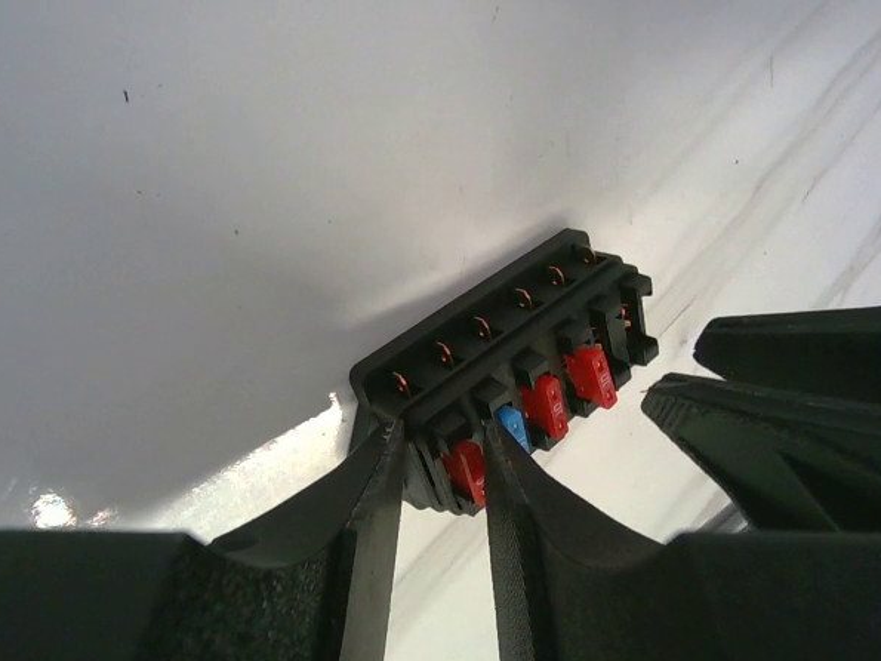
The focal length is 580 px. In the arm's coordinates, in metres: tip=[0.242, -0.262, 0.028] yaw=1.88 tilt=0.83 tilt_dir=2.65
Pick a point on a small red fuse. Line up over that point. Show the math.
Small red fuse: at (464, 466)
Going straight down, the gripper lands at: (418, 428)
Gap right in the image ~ 0.003 m
Gap up in the image ~ -0.005 m
Image right, in the arm's axes = (cos(yaw), sin(yaw)) = (cos(1.88), sin(1.88)) = (-0.304, 0.953)
Image up, in the arm's axes = (-sin(yaw), cos(yaw)) = (-0.953, -0.304)
Move = gap right * image right + gap up * image up = 0.003 * (-0.304, 0.953) + (-0.005) * (-0.953, -0.304) = (0.004, 0.004) m
New position = tip + move = (0.242, -0.262) + (0.004, 0.004) = (0.246, -0.258) m
Length of the move = sqrt(0.004**2 + 0.004**2) = 0.006 m
Lined up before moving (within 0.02 m)? 0.006 < 0.02, so yes
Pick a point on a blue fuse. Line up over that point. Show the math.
Blue fuse: at (507, 414)
Going straight down, the gripper lands at: (418, 428)
Gap right in the image ~ 0.018 m
Gap up in the image ~ 0.004 m
Image right, in the arm's axes = (cos(yaw), sin(yaw)) = (cos(1.88), sin(1.88)) = (-0.304, 0.953)
Image up, in the arm's axes = (-sin(yaw), cos(yaw)) = (-0.953, -0.304)
Move = gap right * image right + gap up * image up = 0.018 * (-0.304, 0.953) + 0.004 * (-0.953, -0.304) = (-0.009, 0.016) m
New position = tip + move = (0.242, -0.262) + (-0.009, 0.016) = (0.233, -0.246) m
Length of the move = sqrt((-0.009)**2 + 0.016**2) = 0.018 m
Lined up before moving (within 0.02 m)? 0.018 < 0.02, so yes
